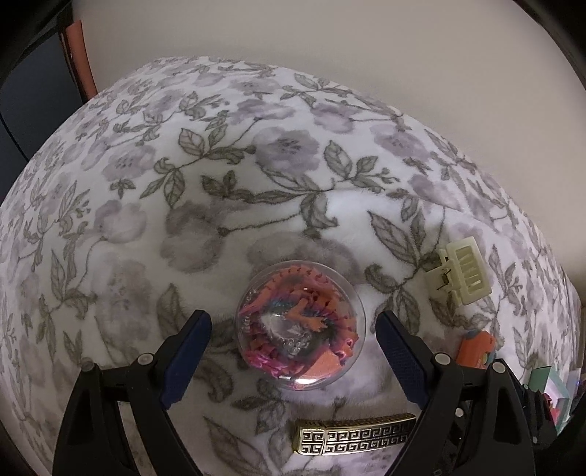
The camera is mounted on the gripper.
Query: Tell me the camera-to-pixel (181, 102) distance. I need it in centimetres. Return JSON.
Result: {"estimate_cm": 22.4}
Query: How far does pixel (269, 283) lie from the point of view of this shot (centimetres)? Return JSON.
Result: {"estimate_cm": 11.7}
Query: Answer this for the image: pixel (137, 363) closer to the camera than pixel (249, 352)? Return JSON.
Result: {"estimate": true}
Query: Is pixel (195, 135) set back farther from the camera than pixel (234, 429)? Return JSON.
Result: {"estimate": true}
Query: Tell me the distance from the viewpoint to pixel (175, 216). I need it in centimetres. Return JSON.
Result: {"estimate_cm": 15.6}
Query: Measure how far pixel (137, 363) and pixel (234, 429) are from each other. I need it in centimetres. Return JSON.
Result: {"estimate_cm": 8.1}
